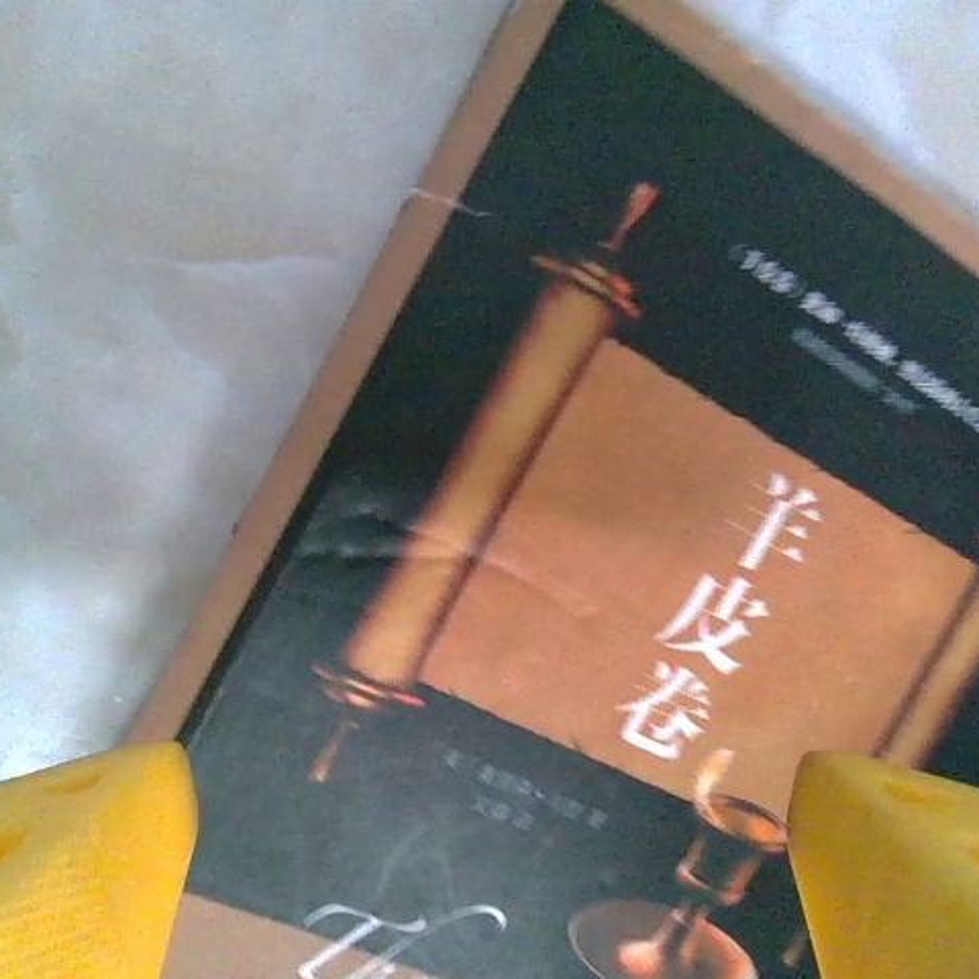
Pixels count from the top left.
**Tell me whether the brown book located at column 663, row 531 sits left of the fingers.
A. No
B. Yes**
A

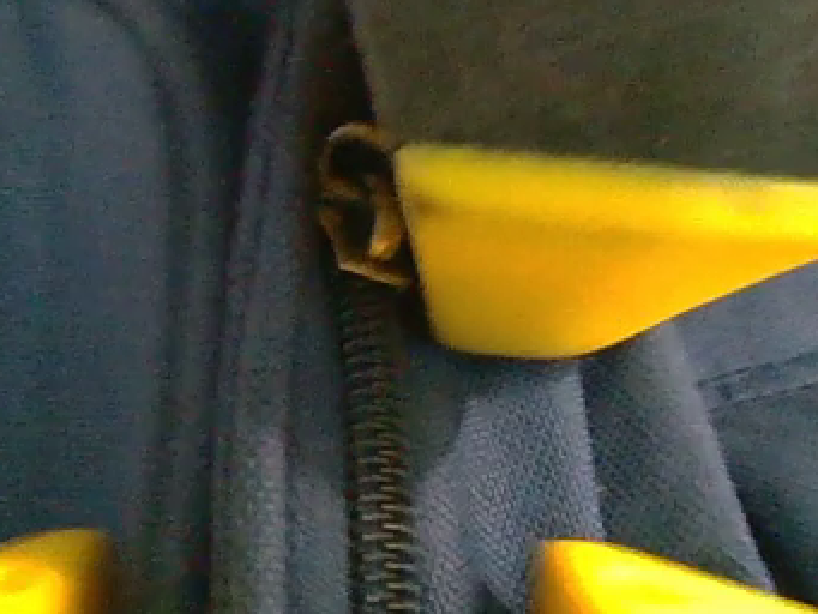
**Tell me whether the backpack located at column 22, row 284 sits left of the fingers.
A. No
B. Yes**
B

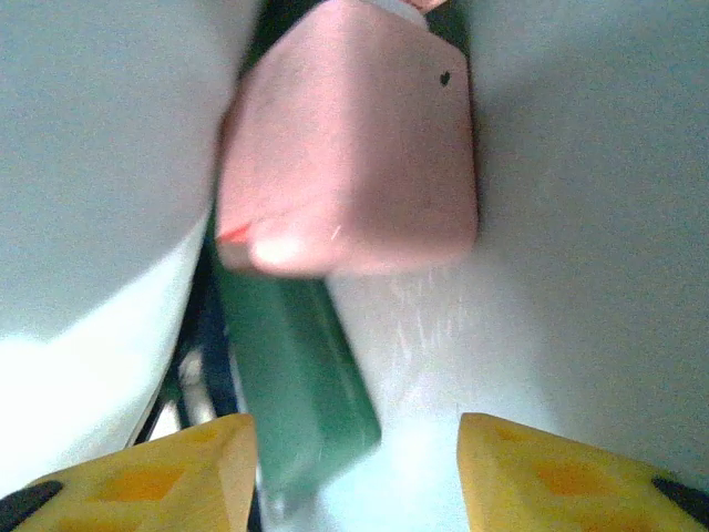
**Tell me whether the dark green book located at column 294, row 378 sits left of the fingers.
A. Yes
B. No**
A

